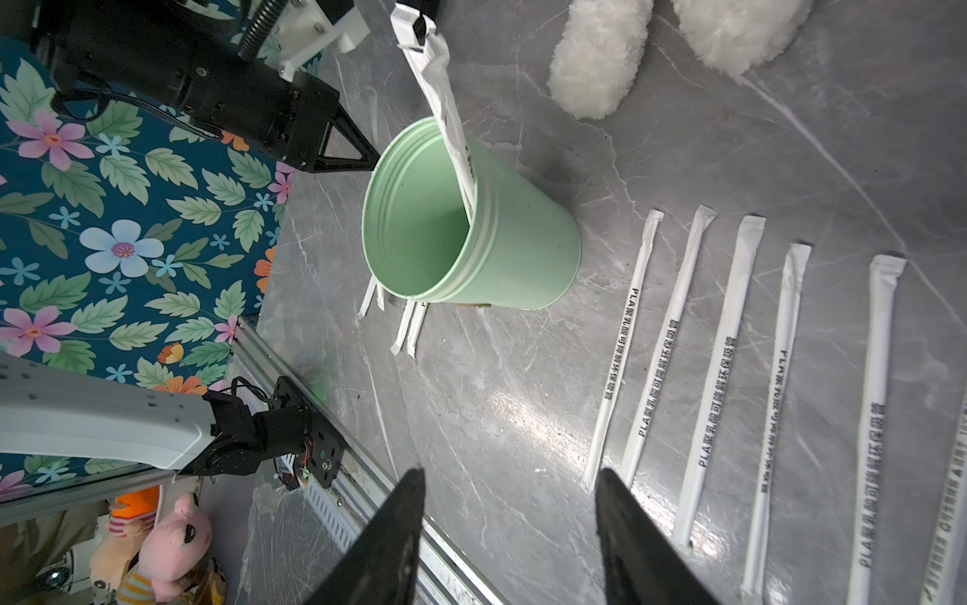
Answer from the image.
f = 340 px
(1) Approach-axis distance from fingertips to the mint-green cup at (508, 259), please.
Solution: about 15 centimetres
